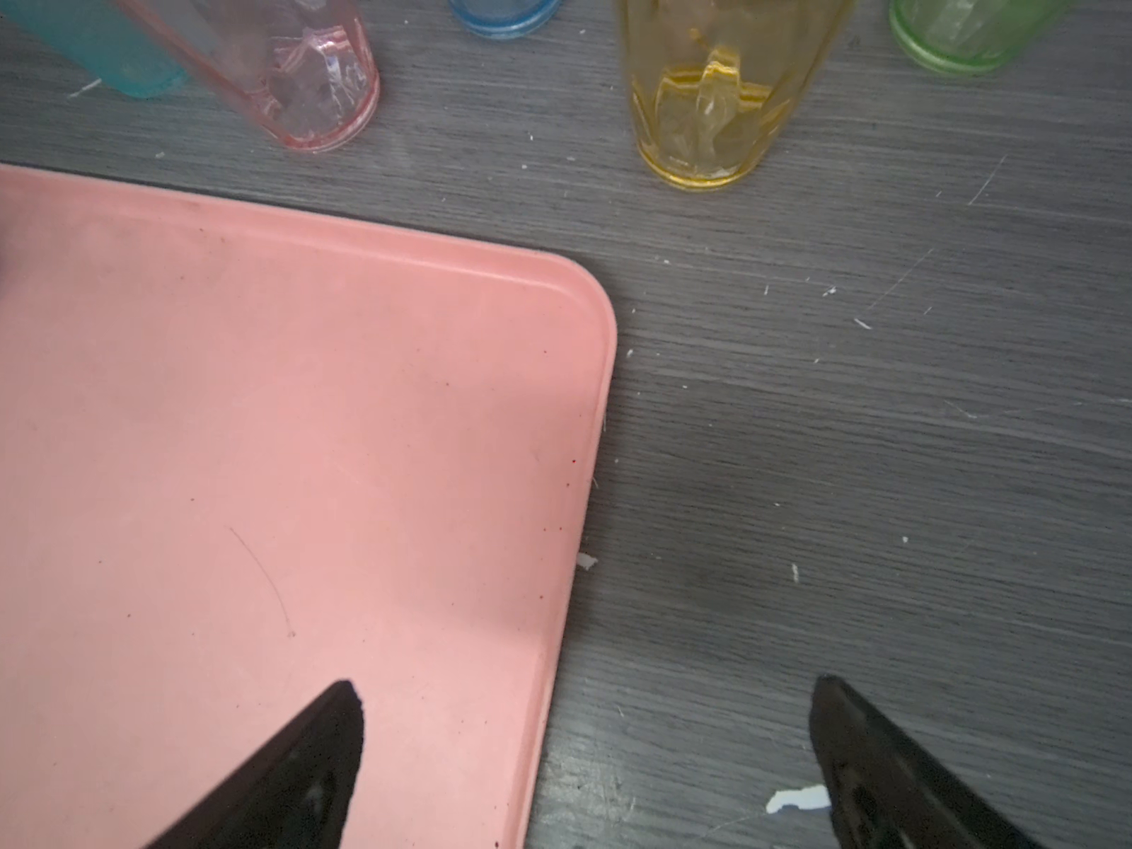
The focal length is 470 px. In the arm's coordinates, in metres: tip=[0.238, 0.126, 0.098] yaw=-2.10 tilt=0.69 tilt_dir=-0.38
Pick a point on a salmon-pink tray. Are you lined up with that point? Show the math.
Salmon-pink tray: pixel (270, 417)
Spot straight below the gripper: (614, 622)
Error right in the picture ≈ -0.144 m
Error up in the picture ≈ 0.077 m
Picture right, in the arm's axes = (cos(yaw), sin(yaw)) = (cos(-2.10), sin(-2.10)) = (-0.505, -0.863)
Picture up, in the arm's axes = (-sin(yaw), cos(yaw)) = (0.863, -0.505)
Move = error right · picture right + error up · picture up = -0.144 · (-0.505, -0.863) + 0.077 · (0.863, -0.505) = (0.139, 0.085) m
New position = tip + move = (0.238, 0.126) + (0.139, 0.085) = (0.377, 0.211) m
Length of the move = √(0.139² + 0.085²) = 0.163 m
Lined up (within 0.02 m)? 0.163 ≥ 0.02, so no
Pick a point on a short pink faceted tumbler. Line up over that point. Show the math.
Short pink faceted tumbler: pixel (279, 54)
Spot straight below the gripper: (614, 622)
Error right in the picture ≈ -0.122 m
Error up in the picture ≈ 0.199 m
Picture right, in the arm's axes = (cos(yaw), sin(yaw)) = (cos(-2.10), sin(-2.10)) = (-0.505, -0.863)
Picture up, in the arm's axes = (-sin(yaw), cos(yaw)) = (0.863, -0.505)
Move = error right · picture right + error up · picture up = -0.122 · (-0.505, -0.863) + 0.199 · (0.863, -0.505) = (0.233, 0.005) m
New position = tip + move = (0.238, 0.126) + (0.233, 0.005) = (0.471, 0.131) m
Length of the move = √(0.233² + 0.005²) = 0.233 m
Lined up before the move (within 0.02 m)? 0.233 ≥ 0.02, so no
